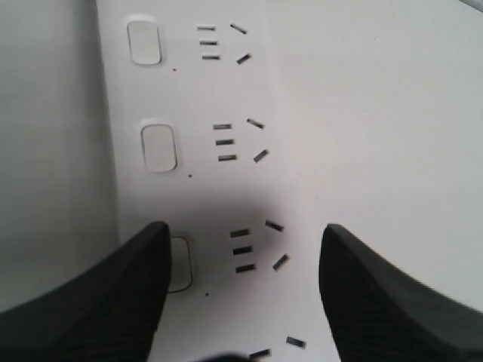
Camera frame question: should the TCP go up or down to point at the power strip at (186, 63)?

up

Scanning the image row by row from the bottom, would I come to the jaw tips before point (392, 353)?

no

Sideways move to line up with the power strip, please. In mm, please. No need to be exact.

23 millimeters to the left

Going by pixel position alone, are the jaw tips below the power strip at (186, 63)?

yes

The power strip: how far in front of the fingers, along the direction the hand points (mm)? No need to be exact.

roughly 56 millimeters

